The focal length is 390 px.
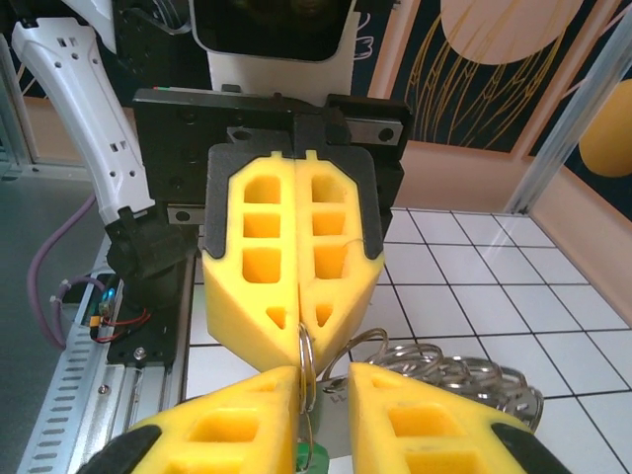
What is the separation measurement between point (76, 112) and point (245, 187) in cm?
34.7

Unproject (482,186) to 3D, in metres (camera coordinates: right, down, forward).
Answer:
(0.376, -0.124, 0.877)

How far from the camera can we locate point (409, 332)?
54.6 centimetres

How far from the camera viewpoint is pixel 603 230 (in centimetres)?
74.1

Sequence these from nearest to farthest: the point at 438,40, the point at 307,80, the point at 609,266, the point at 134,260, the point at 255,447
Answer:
the point at 255,447, the point at 307,80, the point at 134,260, the point at 438,40, the point at 609,266

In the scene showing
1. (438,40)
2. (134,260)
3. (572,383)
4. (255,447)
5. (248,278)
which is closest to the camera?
(255,447)

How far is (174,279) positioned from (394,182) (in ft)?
1.197

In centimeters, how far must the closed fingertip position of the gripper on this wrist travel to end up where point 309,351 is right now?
0.9

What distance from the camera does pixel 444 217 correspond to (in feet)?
2.591

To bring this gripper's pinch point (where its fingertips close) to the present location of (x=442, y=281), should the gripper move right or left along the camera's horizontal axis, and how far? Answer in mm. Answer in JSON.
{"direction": "right", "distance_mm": 207}

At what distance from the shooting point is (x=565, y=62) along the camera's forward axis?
28.17 inches

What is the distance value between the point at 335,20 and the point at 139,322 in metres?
0.436

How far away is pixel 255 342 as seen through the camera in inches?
4.02

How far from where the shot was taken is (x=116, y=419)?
1.270 feet

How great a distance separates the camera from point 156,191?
148 mm

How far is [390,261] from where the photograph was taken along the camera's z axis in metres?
0.655

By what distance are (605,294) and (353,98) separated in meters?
0.787

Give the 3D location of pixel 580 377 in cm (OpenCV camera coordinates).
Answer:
(37.1, 19.2, 54.2)

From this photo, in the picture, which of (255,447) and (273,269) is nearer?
(255,447)

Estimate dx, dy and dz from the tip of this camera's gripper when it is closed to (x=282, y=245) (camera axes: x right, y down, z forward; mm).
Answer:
(-11, -33, 14)

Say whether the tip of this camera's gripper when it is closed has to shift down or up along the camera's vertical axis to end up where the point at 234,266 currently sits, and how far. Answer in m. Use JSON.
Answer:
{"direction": "up", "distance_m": 0.028}

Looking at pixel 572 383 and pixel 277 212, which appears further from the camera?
pixel 572 383

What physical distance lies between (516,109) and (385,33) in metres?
0.323

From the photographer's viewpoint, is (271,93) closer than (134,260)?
Yes

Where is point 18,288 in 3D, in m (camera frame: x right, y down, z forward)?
(-0.367, 0.059, 0.476)

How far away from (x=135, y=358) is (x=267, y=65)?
39.7 centimetres

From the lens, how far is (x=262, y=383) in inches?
3.16
